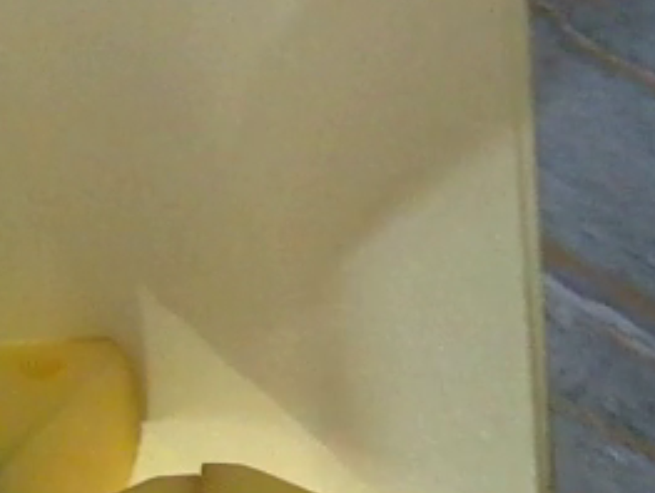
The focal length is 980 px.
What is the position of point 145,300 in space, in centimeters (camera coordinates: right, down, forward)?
(-2.2, 0.6, 11.7)

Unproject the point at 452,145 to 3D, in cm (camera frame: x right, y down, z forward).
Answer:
(1.0, -0.8, 8.1)

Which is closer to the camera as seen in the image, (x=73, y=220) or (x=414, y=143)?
(x=414, y=143)

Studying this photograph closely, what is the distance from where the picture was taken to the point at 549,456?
3.43 inches

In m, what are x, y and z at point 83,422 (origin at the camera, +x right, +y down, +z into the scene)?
(-0.026, 0.019, 0.103)

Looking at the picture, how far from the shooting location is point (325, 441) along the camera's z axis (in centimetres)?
10.7

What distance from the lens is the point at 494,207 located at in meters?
0.081

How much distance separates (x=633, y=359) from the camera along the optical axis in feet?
0.256

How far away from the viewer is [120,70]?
104mm

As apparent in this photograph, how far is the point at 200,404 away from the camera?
0.118 meters

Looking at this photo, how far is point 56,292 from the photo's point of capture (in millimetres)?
129

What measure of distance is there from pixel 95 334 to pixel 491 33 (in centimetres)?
7.2

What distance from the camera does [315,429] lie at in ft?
0.351

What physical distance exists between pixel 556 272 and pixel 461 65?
1.8cm

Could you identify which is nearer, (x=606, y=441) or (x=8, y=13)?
(x=606, y=441)

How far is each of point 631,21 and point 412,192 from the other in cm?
2.5

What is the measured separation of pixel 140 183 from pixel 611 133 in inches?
2.22

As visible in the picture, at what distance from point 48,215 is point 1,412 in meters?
0.037

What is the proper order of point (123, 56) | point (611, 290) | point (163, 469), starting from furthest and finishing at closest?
1. point (163, 469)
2. point (123, 56)
3. point (611, 290)

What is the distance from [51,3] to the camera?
10.8cm

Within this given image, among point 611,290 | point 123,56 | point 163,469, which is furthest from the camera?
point 163,469

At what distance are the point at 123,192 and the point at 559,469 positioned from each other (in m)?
0.056
